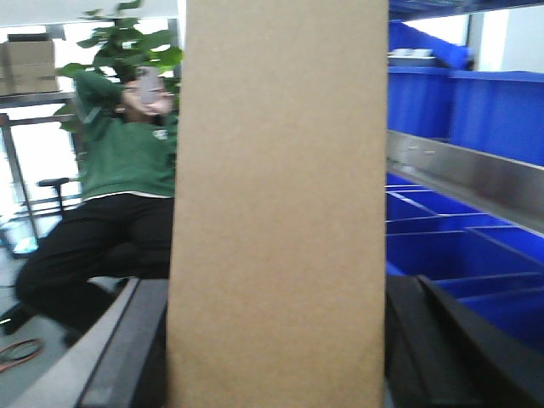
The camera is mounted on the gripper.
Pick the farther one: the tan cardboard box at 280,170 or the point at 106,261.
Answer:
The point at 106,261
